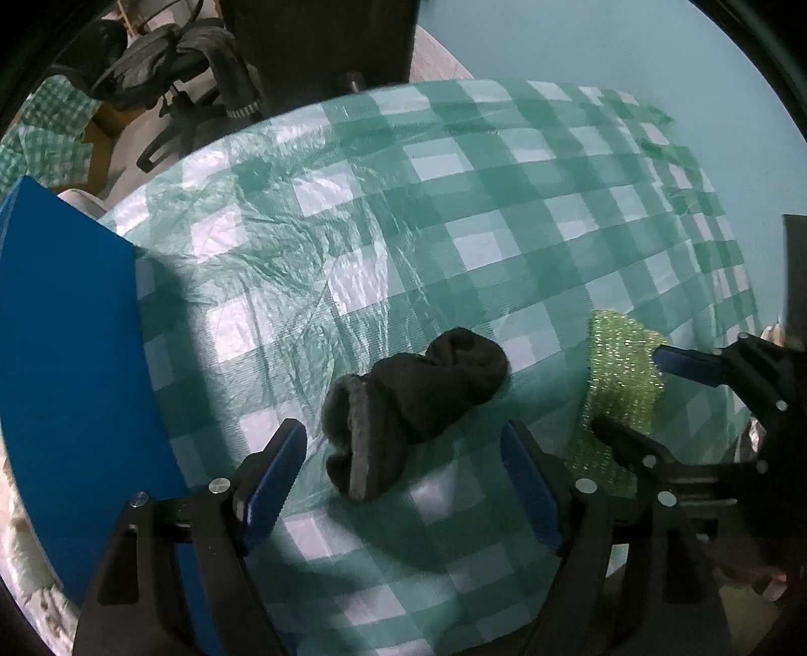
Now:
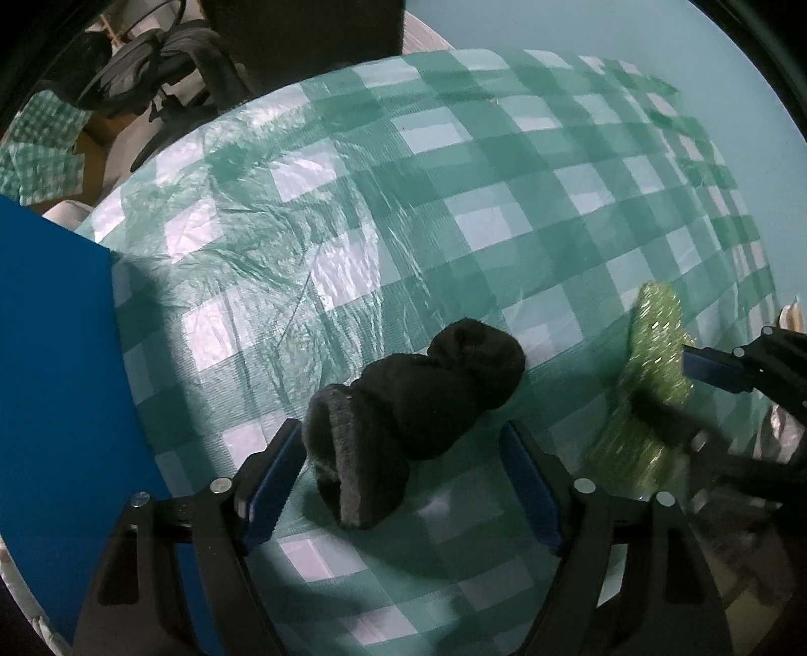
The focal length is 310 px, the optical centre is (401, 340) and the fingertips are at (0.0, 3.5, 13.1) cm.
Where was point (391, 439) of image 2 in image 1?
[395, 422]
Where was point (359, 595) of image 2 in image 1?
[355, 573]
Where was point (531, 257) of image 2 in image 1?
[519, 277]
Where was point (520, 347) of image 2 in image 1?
[504, 354]
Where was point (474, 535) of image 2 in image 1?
[461, 518]
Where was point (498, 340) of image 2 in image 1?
[485, 347]
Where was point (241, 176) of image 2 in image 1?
[265, 188]
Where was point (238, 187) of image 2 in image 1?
[263, 198]
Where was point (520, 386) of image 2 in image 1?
[502, 386]
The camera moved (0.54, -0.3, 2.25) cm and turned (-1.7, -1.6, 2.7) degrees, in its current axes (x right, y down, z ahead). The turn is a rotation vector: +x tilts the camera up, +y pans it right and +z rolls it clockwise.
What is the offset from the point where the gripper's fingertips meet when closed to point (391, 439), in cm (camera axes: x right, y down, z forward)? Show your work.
Match in image 1: (395, 422)
Lens distortion: small
Corrected for the turn = (395, 422) rotated by (1.7, 1.6, -2.7) degrees = (407, 412)
Parallax in y = 412 - 439 = -27 px
Pixels from centre = 412 - 340 = 72 px
Depth = (focal length * move down - pixels from centre * move ahead) / parallax = (310 * (-0.3) - 72 * 2.25) / (-27) = (-93 - 162) / (-27) = -255 / (-27) = 9.4 cm
Right of the camera = (x - centre x) * depth / focal length = (391 - 401) * 9.4 / 310 = -0.3 cm
Down from the camera = (y - centre y) * depth / focal length = (439 - 340) * 9.4 / 310 = 3.0 cm
From the fingertips = (right, down, depth) - fingertips = (-0.3, 3.0, 9.4) - (0.0, 3.5, 13.1) = (-0.3, -0.5, -3.7) cm
Would the fingertips close on that exact spot? maybe
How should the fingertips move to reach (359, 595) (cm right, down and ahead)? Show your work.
Match in image 1: (355, 573)
Lens distortion: too large to triangulate
Depth ≈ 11.7 cm
Right of the camera ≈ -2.1 cm
Down from the camera ≈ 13.0 cm
From the fingertips = (right, down, depth) - fingertips = (-2.1, 13.0, 11.7) - (0.0, 3.5, 13.1) = (-2.1, 9.5, -1.4) cm
Would the fingertips close on that exact spot? no
